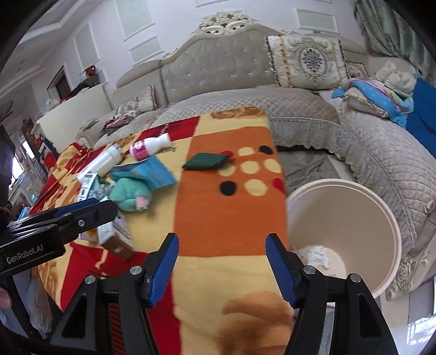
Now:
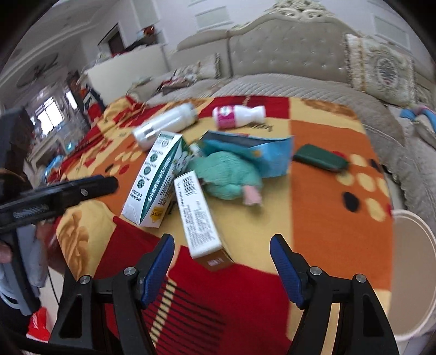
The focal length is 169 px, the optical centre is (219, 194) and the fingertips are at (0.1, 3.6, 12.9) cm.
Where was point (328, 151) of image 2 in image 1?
[216, 153]
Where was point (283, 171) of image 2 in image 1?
[173, 180]
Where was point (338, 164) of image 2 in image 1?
[216, 161]
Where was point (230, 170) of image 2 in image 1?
[125, 189]
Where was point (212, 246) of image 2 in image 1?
[108, 235]
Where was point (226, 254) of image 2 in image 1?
[125, 244]
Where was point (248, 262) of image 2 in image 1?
[143, 249]
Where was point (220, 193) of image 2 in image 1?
[123, 206]
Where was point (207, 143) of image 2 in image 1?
[113, 174]
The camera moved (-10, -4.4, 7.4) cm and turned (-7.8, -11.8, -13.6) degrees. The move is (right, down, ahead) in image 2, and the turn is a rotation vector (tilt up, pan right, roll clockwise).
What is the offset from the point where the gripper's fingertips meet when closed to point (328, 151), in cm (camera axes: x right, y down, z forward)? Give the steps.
Match in image 1: (216, 153)
Lens distortion: too large to triangulate
Depth ≈ 22.0 cm
Right of the camera ≈ 17.3 cm
Down from the camera ≈ -6.7 cm
From the fingertips = (right, down, depth) − fingertips = (17.3, -6.7, 22.0) − (0.1, 3.6, 12.9) = (17.2, -10.3, 9.1) cm
Between the fingers? no
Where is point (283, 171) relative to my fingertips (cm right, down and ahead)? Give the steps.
Match in image 1: (173, 180)
Lens distortion: too large to triangulate
Depth ≈ 20.1 cm
Right of the camera ≈ 8.1 cm
Down from the camera ≈ -2.8 cm
From the fingertips = (right, down, depth) − fingertips = (8.1, -2.8, 20.1) − (0.1, 3.6, 12.9) = (8.0, -6.4, 7.2) cm
Between the fingers? no
